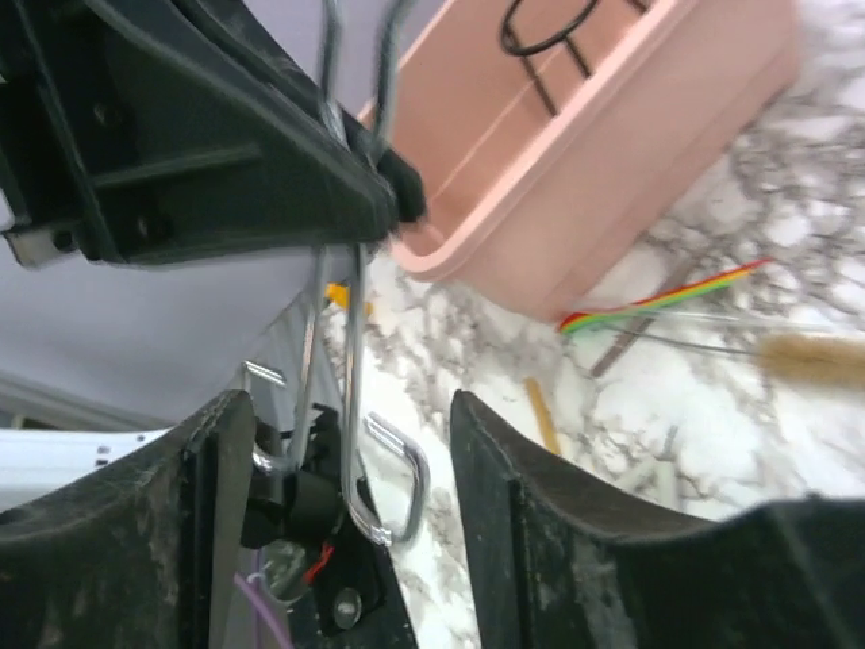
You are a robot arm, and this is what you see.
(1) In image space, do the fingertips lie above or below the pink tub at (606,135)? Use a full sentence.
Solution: In the frame, the fingertips are below the pink tub at (606,135).
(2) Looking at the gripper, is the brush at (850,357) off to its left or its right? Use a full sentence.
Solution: The lateral correction needed for the brush at (850,357) is to the right.
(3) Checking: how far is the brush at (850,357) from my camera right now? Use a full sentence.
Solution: The depth at the brush at (850,357) is 30.2 centimetres.
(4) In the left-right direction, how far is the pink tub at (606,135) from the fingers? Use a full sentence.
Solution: Taken left-right from the claw, the pink tub at (606,135) is located 13.8 centimetres to the right.
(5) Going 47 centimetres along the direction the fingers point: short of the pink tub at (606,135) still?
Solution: no
